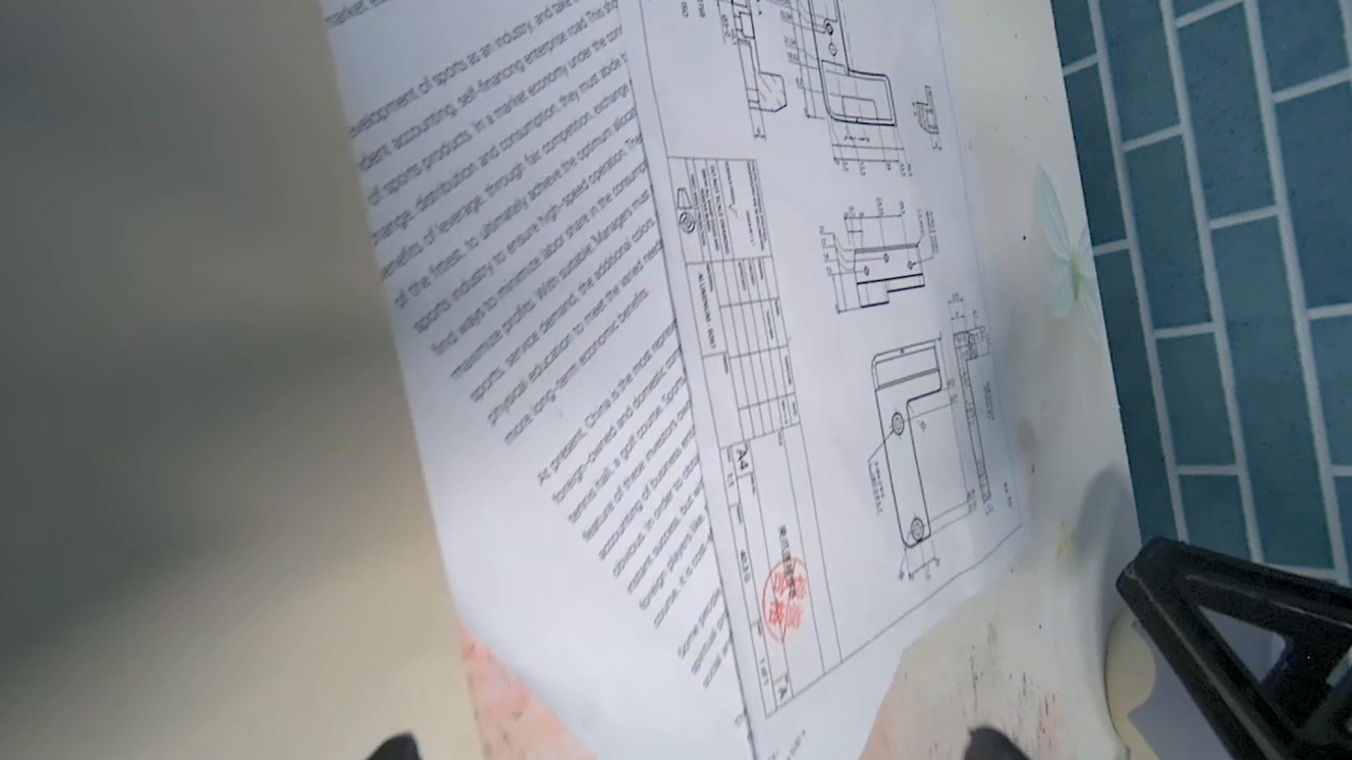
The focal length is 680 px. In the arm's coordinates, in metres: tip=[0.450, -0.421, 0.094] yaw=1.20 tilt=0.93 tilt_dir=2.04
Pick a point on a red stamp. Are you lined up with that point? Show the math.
Red stamp: pixel (788, 598)
Spot straight below the gripper: (450, 658)
Gap right in the picture ~ 0.114 m
Gap up in the picture ~ 0.000 m
Picture right, in the arm's axes = (cos(yaw), sin(yaw)) = (cos(1.20), sin(1.20)) = (0.362, 0.932)
Picture up, in the arm's axes = (-sin(yaw), cos(yaw)) = (-0.932, 0.362)
Move = gap right * picture right + gap up * picture up = 0.114 * (0.362, 0.932) + 0.000 * (-0.932, 0.362) = (0.041, 0.106) m
Goal = tip + move = (0.450, -0.421) + (0.041, 0.106) = (0.491, -0.315) m
Distance to move = sqrt(0.041**2 + 0.106**2) = 0.114 m
Lined up (within 0.02 m)? 0.114 >= 0.02, so no
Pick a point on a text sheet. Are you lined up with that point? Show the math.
Text sheet: pixel (499, 121)
Spot straight below the gripper: (450, 658)
Gap right in the picture ~ 0.005 m
Gap up in the picture ~ 0.118 m
Picture right, in the arm's axes = (cos(yaw), sin(yaw)) = (cos(1.20), sin(1.20)) = (0.362, 0.932)
Picture up, in the arm's axes = (-sin(yaw), cos(yaw)) = (-0.932, 0.362)
Move = gap right * picture right + gap up * picture up = 0.005 * (0.362, 0.932) + 0.118 * (-0.932, 0.362) = (-0.108, 0.047) m
Goal = tip + move = (0.450, -0.421) + (-0.108, 0.047) = (0.342, -0.374) m
Distance to move = sqrt((-0.108)**2 + 0.047**2) = 0.118 m
Lined up (within 0.02 m)? 0.118 >= 0.02, so no
